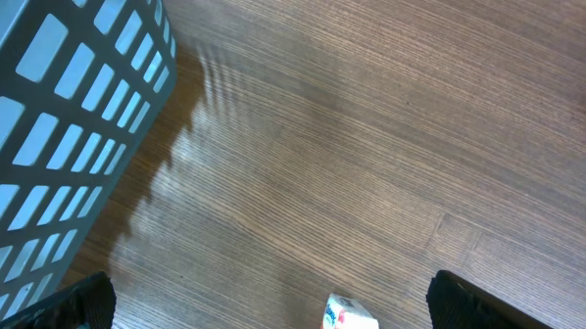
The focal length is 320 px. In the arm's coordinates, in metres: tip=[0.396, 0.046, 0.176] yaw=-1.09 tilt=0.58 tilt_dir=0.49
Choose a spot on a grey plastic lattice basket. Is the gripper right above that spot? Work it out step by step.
Grey plastic lattice basket: at (69, 70)
Going straight down, the gripper lands at: (273, 242)
Gap right in the image ≈ -0.093 m
Gap up in the image ≈ 0.087 m
Image right, in the arm's axes = (cos(yaw), sin(yaw)) = (cos(-1.09), sin(-1.09)) = (0.462, -0.887)
Image up, in the arm's axes = (-sin(yaw), cos(yaw)) = (0.887, 0.462)
Move = gap right × image right + gap up × image up = -0.093 × (0.462, -0.887) + 0.087 × (0.887, 0.462) = (0.034, 0.123) m
New position = tip + move = (0.396, 0.046) + (0.034, 0.123) = (0.430, 0.169) m
Distance to move = √(0.034² + 0.123²) = 0.128 m
Lined up (within 0.02 m)? 0.128 ≥ 0.02, so no
